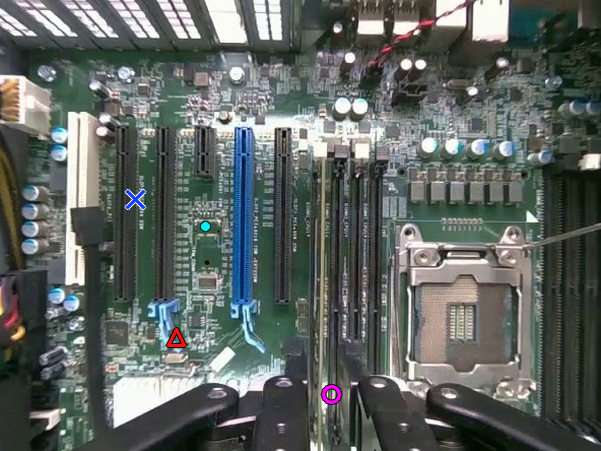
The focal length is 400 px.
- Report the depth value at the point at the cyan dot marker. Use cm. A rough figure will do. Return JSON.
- {"value_cm": 21}
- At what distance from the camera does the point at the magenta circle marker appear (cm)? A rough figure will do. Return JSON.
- {"value_cm": 21}
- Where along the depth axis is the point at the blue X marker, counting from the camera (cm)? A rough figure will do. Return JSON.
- {"value_cm": 21}
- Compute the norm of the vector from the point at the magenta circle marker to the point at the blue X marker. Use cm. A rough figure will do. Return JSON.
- {"value_cm": 14}
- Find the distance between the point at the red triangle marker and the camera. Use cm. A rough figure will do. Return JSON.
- {"value_cm": 21}
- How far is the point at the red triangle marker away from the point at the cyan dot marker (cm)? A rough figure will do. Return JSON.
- {"value_cm": 6}
